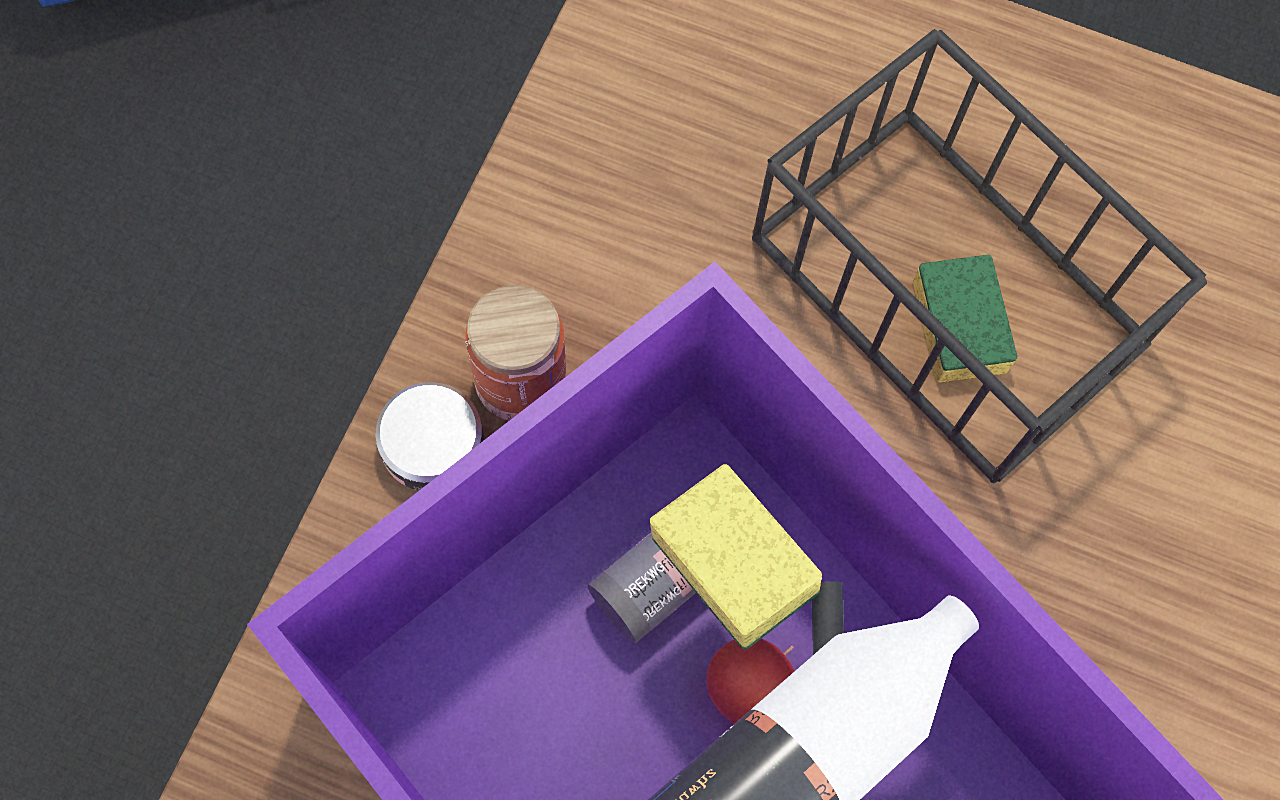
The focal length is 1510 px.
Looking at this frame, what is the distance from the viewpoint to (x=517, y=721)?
1165mm

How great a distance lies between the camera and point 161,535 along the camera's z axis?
2.123m

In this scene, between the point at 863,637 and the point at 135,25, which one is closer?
the point at 863,637

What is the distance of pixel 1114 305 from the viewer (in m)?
1.288

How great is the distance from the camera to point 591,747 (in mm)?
1159

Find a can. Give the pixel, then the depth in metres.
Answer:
(426, 432), 1.209 metres

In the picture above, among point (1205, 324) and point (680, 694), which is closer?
point (680, 694)

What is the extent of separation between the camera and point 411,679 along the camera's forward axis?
3.851 feet

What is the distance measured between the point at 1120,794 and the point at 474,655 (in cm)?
48.7

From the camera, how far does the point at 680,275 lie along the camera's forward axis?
1.300m

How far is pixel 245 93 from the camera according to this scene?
2.369 m

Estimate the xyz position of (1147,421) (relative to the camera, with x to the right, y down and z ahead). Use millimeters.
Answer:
(425, 18, 1265)

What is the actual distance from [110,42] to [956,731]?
6.005 ft

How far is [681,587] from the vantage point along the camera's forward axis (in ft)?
3.787

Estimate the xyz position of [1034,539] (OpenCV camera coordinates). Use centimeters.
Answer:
(32.1, 11.3, 122.8)

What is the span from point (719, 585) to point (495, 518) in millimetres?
202

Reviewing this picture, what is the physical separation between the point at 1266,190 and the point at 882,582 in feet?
1.708

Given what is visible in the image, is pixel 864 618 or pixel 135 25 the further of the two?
pixel 135 25
